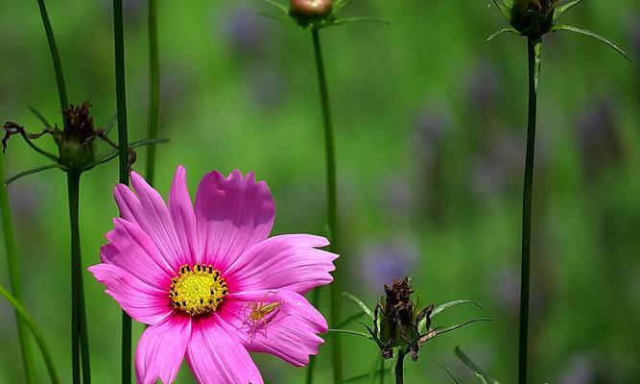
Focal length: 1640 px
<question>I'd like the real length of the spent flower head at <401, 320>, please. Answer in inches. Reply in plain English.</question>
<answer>Approximately 1.5 inches.</answer>
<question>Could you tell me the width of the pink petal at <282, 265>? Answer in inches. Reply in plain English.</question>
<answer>My estimate is 0.5 inches.</answer>
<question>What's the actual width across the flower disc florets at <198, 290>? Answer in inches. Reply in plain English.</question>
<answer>I'd estimate 0.6 inches.</answer>
